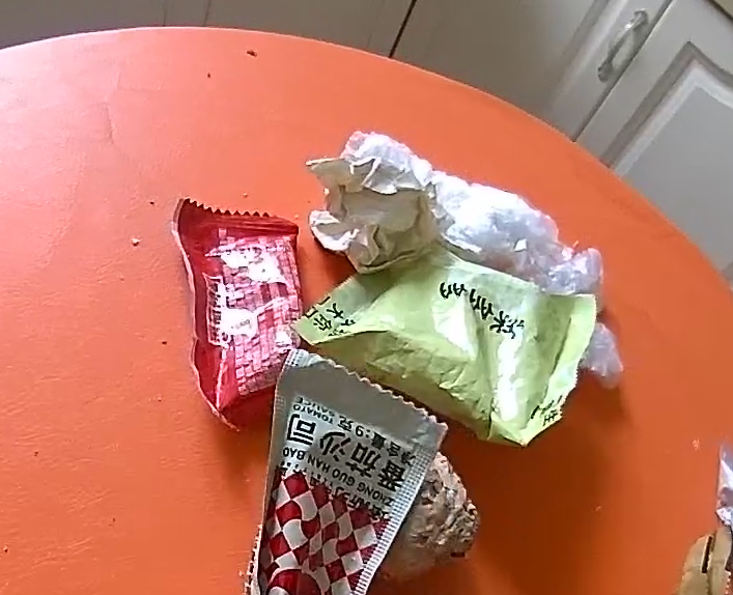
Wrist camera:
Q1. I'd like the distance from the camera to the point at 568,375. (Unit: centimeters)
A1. 16.8 cm

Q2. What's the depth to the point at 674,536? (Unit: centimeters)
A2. 20.2 cm

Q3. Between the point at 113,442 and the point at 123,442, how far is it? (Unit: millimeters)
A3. 3 mm

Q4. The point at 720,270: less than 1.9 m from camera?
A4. Yes

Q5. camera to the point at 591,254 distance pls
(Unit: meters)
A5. 0.239 m

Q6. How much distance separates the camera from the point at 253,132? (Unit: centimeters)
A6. 24.3 cm

